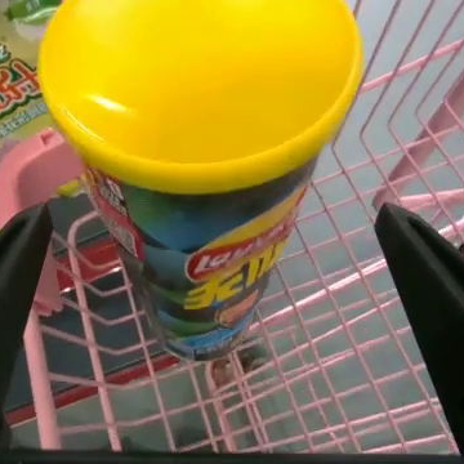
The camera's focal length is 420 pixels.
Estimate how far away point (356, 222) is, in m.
0.90
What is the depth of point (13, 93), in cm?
34.2
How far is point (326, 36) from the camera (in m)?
0.08
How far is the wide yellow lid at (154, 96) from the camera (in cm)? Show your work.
Physical size ≈ 5.8 cm
Endpoints: (44, 96), (353, 96)
Size in pixels = 353 - 44 = 309 px
Distance from the camera = focal length * physical size / size in pixels = 420 * 5.8 / 309 = 7.9 cm
